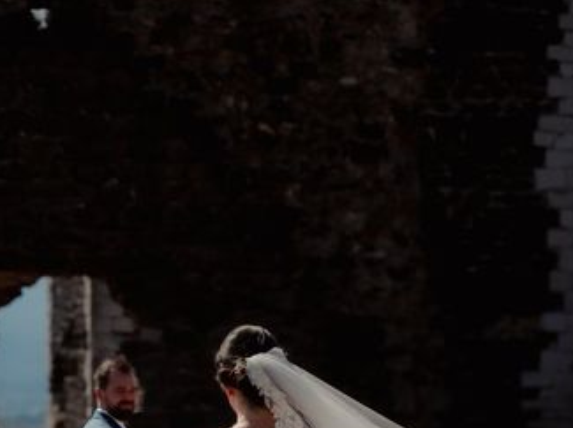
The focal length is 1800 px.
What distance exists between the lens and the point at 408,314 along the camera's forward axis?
1182 cm

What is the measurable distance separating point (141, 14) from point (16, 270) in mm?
1766

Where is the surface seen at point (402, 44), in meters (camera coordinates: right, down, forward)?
(0.75, -1.09, 11.61)

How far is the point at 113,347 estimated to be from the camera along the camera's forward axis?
12.0m

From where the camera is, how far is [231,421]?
448 inches

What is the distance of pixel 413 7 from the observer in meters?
11.6

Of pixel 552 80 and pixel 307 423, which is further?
pixel 552 80

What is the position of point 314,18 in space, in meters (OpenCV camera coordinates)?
(0.18, -1.25, 11.44)

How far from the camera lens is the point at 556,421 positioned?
12939 millimetres

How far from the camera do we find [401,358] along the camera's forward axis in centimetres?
1177

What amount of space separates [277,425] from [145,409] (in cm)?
550

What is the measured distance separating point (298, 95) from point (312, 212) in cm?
75

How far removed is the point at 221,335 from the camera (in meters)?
11.4

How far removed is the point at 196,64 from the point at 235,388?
17.9ft

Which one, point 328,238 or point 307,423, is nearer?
point 307,423

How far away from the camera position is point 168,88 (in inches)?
444

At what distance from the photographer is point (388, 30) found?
11.6 metres

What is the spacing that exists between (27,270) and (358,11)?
2653mm

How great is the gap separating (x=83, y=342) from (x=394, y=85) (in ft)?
16.8

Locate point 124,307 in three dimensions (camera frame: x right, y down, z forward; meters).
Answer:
(-1.02, 0.58, 11.39)
